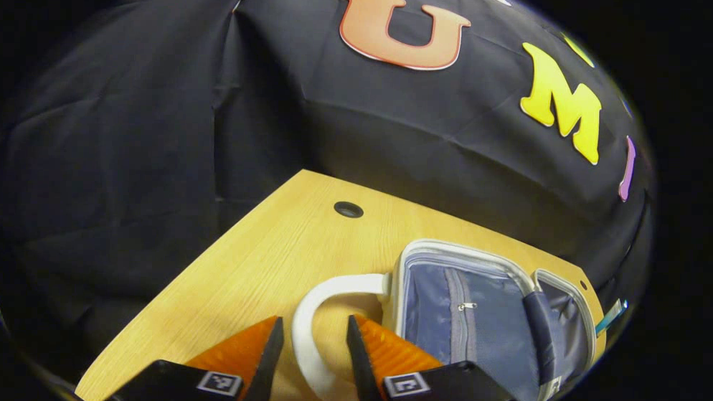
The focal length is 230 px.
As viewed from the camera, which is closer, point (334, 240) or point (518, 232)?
point (334, 240)

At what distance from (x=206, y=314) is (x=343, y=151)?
415 millimetres

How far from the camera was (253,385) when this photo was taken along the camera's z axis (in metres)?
0.050

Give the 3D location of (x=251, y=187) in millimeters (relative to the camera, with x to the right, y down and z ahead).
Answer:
(-252, -40, 509)

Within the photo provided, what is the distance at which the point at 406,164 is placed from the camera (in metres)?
0.467

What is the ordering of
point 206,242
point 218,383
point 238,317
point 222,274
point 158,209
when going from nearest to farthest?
point 218,383, point 238,317, point 222,274, point 158,209, point 206,242

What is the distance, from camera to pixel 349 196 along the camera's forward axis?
0.420 metres

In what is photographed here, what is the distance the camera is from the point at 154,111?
27.1cm

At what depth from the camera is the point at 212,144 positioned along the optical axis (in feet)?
1.330

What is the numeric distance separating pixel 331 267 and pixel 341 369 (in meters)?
0.125

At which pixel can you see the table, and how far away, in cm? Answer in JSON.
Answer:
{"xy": [252, 264], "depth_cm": 19.5}

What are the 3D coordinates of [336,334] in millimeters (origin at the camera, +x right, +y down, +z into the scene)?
(-12, 122, 154)

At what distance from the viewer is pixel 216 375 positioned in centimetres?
4.6

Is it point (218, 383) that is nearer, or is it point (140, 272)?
point (218, 383)

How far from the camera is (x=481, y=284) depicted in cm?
21.1

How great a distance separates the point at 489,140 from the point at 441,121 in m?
0.117

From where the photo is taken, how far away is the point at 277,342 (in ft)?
0.317

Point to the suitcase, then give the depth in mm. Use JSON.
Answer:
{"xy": [482, 314], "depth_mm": 167}

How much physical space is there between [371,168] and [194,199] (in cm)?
40.0
